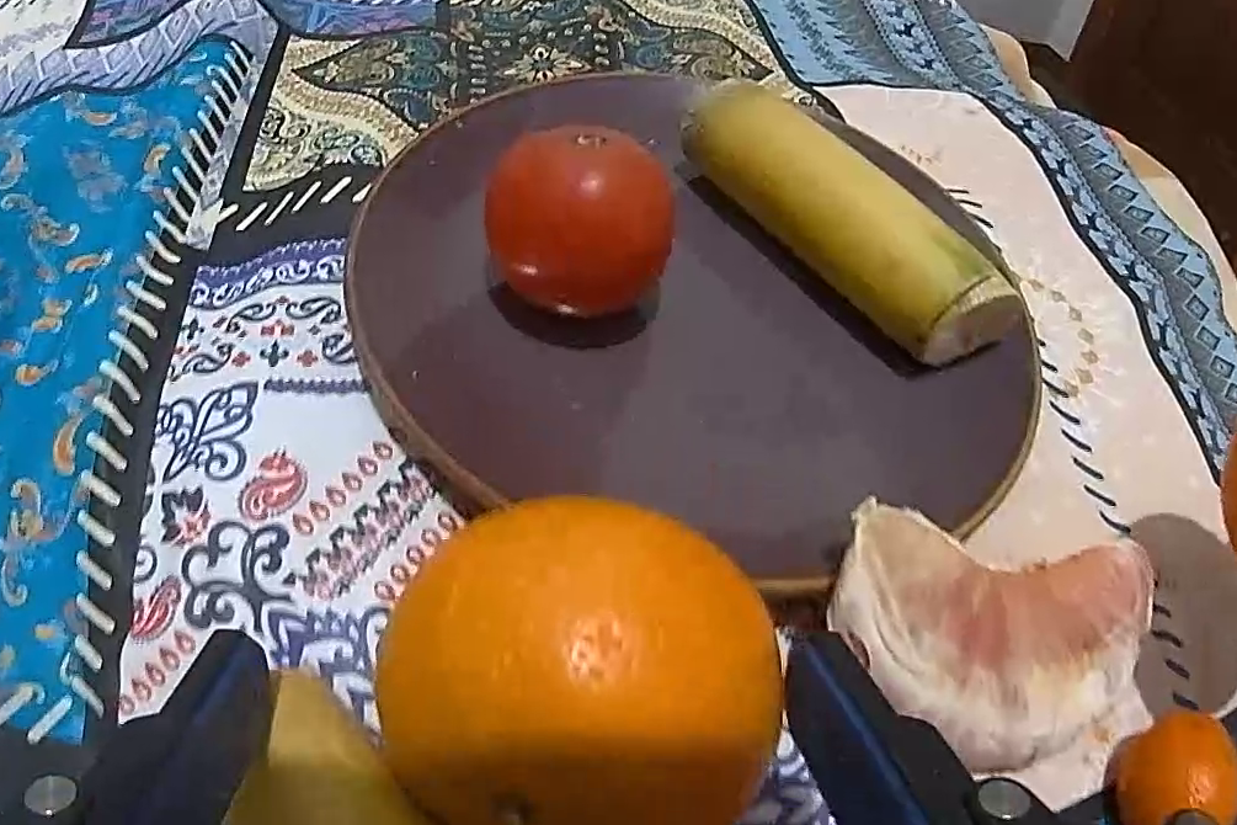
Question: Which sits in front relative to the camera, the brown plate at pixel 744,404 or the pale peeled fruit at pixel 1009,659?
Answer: pale peeled fruit

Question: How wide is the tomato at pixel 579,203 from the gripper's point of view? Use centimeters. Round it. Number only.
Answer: 5

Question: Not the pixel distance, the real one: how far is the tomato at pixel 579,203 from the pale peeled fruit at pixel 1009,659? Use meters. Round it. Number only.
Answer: 0.14

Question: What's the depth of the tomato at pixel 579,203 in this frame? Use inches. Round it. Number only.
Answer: 7

